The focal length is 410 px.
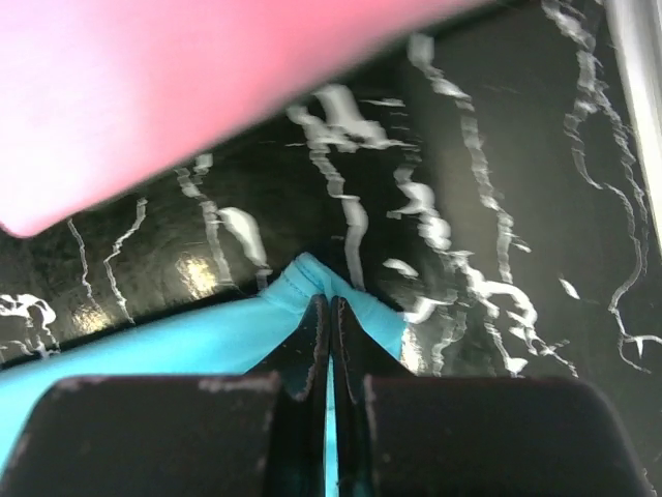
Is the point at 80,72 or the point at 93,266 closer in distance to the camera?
the point at 80,72

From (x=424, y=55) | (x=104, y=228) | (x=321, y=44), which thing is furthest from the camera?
(x=104, y=228)

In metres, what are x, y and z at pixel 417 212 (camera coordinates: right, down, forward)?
(0.032, -0.015, 0.156)

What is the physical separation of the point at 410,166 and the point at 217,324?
9.9 cm

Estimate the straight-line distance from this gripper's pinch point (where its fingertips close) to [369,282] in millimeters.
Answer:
24

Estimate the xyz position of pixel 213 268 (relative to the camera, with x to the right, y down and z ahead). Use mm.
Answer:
(-50, 6, 166)

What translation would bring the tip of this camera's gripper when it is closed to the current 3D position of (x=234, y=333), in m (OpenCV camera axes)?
(-0.039, 0.014, 0.016)

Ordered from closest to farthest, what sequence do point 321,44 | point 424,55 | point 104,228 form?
point 321,44 < point 424,55 < point 104,228

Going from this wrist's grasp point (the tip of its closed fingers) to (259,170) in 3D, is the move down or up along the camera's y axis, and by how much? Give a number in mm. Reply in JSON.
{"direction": "up", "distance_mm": 51}

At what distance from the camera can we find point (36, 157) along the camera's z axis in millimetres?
118

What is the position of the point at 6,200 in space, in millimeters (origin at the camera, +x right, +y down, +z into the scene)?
(-104, -17, 127)

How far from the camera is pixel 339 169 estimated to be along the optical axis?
0.152 metres

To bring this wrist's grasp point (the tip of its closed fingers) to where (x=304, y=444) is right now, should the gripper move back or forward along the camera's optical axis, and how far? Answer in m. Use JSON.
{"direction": "back", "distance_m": 0.094}

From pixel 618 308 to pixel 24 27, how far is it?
0.222 meters

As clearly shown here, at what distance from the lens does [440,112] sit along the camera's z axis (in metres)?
0.145

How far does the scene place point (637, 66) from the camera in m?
0.139

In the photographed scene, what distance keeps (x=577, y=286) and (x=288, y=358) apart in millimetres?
132

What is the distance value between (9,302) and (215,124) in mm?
137

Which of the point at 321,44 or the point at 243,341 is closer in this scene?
the point at 321,44

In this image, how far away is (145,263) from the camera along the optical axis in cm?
16.6

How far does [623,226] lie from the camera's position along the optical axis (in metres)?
0.156

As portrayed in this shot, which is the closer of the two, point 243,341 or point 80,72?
point 80,72

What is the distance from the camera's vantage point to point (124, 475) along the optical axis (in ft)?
0.097

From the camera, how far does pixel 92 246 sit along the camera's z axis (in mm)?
164

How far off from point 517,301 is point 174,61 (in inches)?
5.88

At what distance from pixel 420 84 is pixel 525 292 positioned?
9.2 centimetres

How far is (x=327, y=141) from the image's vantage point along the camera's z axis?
0.489ft
